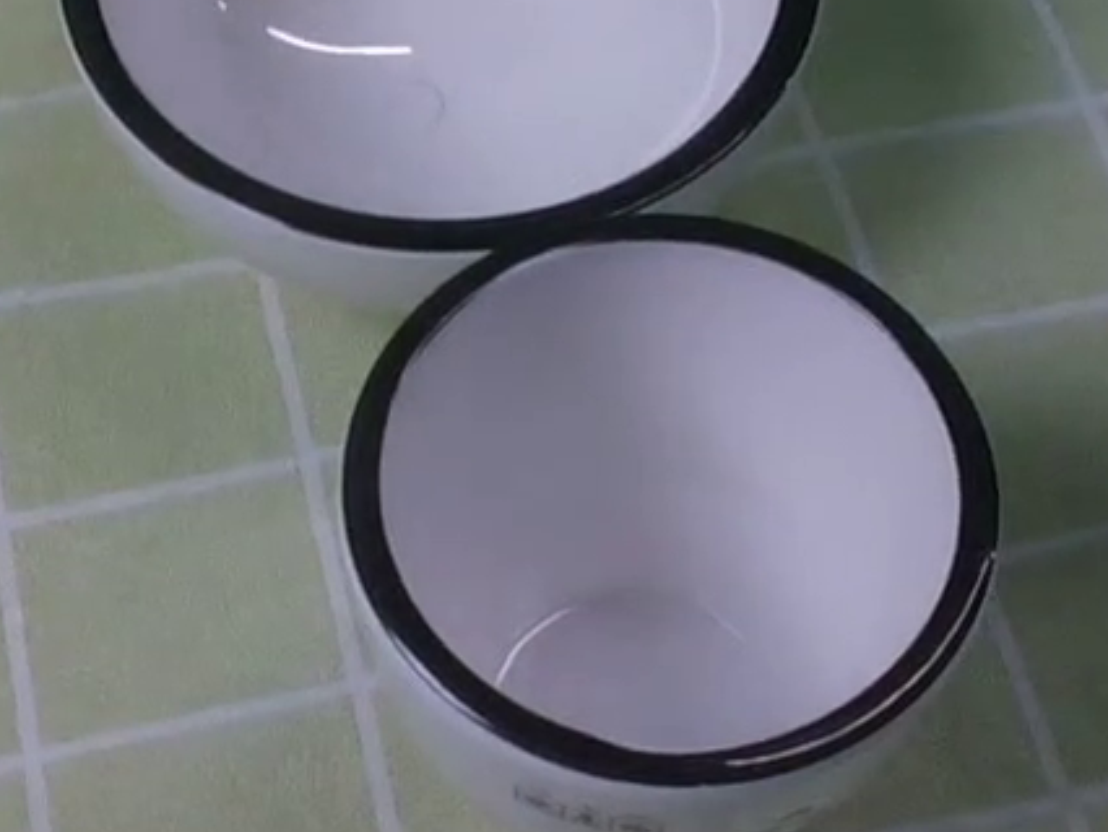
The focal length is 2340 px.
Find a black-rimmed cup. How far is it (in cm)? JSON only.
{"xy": [669, 469], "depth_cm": 32.6}
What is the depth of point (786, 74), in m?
0.337
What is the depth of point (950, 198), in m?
0.390
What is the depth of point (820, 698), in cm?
32.1
